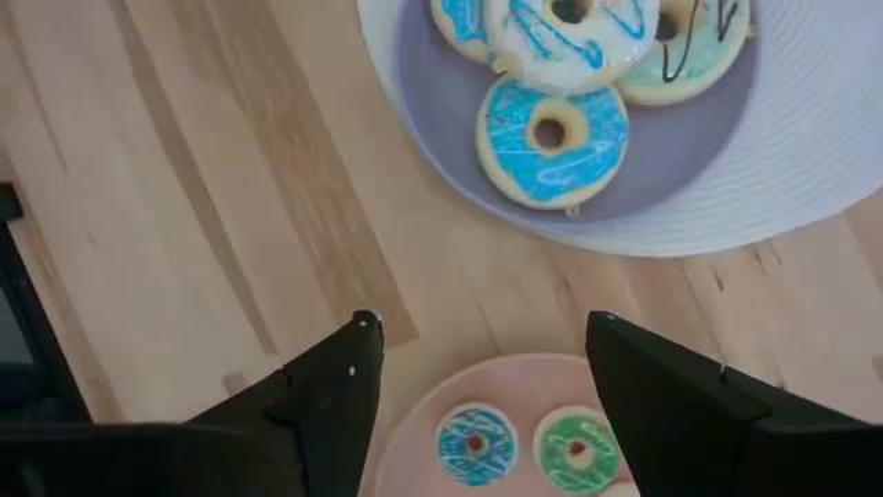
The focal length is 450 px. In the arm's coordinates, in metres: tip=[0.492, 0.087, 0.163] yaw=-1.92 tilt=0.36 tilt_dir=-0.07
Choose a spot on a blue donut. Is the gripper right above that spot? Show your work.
Blue donut: pixel (473, 420)
Going straight down, the gripper lands at: (488, 278)
Offset right in the picture ~ -0.007 m
Offset up in the picture ~ -0.082 m
Picture right, in the arm's axes = (cos(yaw), sin(yaw)) = (cos(-1.92), sin(-1.92)) = (-0.342, -0.940)
Picture up, in the arm's axes = (-sin(yaw), cos(yaw)) = (0.940, -0.342)
Move = offset right * picture right + offset up * picture up = -0.007 * (-0.342, -0.940) + (-0.082) * (0.940, -0.342) = (-0.075, 0.035) m
New position = tip + move = (0.492, 0.087) + (-0.075, 0.035) = (0.417, 0.122) m
Length of the move = sqrt((-0.075)**2 + 0.035**2) = 0.083 m
Lined up (within 0.02 m)? 0.083 >= 0.02, so no
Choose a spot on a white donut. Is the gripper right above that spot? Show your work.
White donut: pixel (569, 55)
Going straight down, the gripper lands at: (488, 278)
Offset right in the picture ~ 0.036 m
Offset up in the picture ~ 0.108 m
Picture right, in the arm's axes = (cos(yaw), sin(yaw)) = (cos(-1.92), sin(-1.92)) = (-0.342, -0.940)
Picture up, in the arm's axes = (-sin(yaw), cos(yaw)) = (0.940, -0.342)
Move = offset right * picture right + offset up * picture up = 0.036 * (-0.342, -0.940) + 0.108 * (0.940, -0.342) = (0.089, -0.071) m
New position = tip + move = (0.492, 0.087) + (0.089, -0.071) = (0.581, 0.016) m
Length of the move = sqrt(0.089**2 + (-0.071)**2) = 0.114 m
Lined up (within 0.02 m)? 0.114 >= 0.02, so no
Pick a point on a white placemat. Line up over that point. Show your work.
White placemat: pixel (795, 170)
Going straight down, the gripper lands at: (488, 278)
Offset right in the picture ~ 0.180 m
Offset up in the picture ~ 0.066 m
Picture right, in the arm's axes = (cos(yaw), sin(yaw)) = (cos(-1.92), sin(-1.92)) = (-0.342, -0.940)
Picture up, in the arm's axes = (-sin(yaw), cos(yaw)) = (0.940, -0.342)
Move = offset right * picture right + offset up * picture up = 0.180 * (-0.342, -0.940) + 0.066 * (0.940, -0.342) = (0.000, -0.192) m
New position = tip + move = (0.492, 0.087) + (0.000, -0.192) = (0.492, -0.105) m
Length of the move = sqrt(0.000**2 + (-0.192)**2) = 0.192 m
Lined up before moving (within 0.02 m)? 0.192 >= 0.02, so no
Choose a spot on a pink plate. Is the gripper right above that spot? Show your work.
Pink plate: pixel (531, 384)
Going straight down, the gripper lands at: (488, 278)
Offset right in the picture ~ 0.026 m
Offset up in the picture ~ -0.064 m
Picture right, in the arm's axes = (cos(yaw), sin(yaw)) = (cos(-1.92), sin(-1.92)) = (-0.342, -0.940)
Picture up, in the arm's axes = (-sin(yaw), cos(yaw)) = (0.940, -0.342)
Move = offset right * picture right + offset up * picture up = 0.026 * (-0.342, -0.940) + (-0.064) * (0.940, -0.342) = (-0.069, -0.003) m
New position = tip + move = (0.492, 0.087) + (-0.069, -0.003) = (0.423, 0.084) m
Length of the move = sqrt((-0.069)**2 + (-0.003)**2) = 0.069 m
Lined up (within 0.02 m)? 0.069 >= 0.02, so no
